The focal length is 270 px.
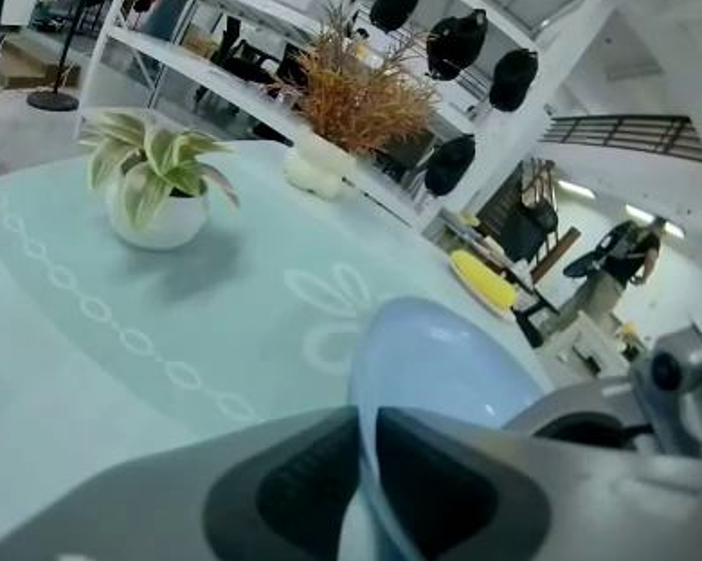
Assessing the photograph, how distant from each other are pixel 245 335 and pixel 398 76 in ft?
1.115

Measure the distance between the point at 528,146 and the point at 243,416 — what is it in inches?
156.41

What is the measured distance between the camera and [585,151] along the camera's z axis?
11.798ft

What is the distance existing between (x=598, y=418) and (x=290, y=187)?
1.284ft

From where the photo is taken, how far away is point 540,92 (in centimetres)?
107.5

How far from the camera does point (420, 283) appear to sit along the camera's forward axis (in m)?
0.371

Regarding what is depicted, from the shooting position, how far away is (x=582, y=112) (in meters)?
3.732

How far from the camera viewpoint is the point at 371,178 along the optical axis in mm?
1104

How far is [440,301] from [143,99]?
2.369 m

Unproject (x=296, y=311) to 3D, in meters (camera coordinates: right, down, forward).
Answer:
(-0.039, 0.022, 0.190)

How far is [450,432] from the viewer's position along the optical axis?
79 millimetres

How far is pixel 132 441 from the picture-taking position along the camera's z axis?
0.263ft

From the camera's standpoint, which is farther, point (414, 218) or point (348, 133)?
point (414, 218)

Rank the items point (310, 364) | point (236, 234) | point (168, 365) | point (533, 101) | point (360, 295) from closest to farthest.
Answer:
point (168, 365) < point (310, 364) < point (236, 234) < point (360, 295) < point (533, 101)

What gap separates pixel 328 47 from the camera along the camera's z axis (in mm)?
275

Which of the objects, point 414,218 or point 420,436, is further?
point 414,218

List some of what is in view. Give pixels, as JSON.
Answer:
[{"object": "desk", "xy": [53, 335]}]

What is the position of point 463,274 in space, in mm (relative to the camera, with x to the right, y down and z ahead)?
(221, -12, 506)
